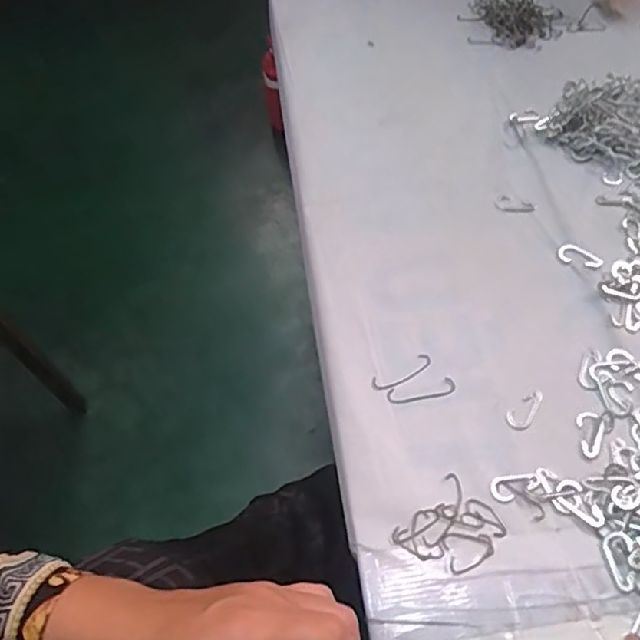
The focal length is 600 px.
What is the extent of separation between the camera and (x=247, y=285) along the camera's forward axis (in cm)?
161.0

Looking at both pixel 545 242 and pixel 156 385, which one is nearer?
pixel 545 242

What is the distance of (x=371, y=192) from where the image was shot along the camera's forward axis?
60.0cm

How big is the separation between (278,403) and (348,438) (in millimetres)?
928

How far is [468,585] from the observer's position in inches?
15.67

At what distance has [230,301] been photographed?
1.613m

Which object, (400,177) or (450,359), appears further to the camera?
(400,177)

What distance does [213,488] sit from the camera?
51.24 inches

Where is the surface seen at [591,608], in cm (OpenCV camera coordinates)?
(17.5, 18.6, 38.8)

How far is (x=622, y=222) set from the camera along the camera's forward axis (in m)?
0.557

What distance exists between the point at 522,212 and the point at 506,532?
30.2cm

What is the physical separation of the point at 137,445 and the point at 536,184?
1.069 m

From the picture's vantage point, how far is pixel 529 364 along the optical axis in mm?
484

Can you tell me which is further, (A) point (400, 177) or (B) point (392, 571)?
(A) point (400, 177)

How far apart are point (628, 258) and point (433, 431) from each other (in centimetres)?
24.3

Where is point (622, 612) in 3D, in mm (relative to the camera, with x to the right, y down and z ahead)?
(194, 188, 386)

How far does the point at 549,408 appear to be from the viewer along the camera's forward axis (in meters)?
0.463

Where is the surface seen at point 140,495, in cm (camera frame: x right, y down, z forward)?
(-39.1, 38.3, 131.6)

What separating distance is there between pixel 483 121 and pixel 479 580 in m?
0.479

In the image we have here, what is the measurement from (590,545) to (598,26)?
2.043 feet

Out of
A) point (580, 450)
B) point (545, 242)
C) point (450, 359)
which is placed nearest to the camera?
point (580, 450)

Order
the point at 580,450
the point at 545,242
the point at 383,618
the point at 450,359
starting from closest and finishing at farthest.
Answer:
the point at 383,618, the point at 580,450, the point at 450,359, the point at 545,242

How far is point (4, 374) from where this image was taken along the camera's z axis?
142.2cm
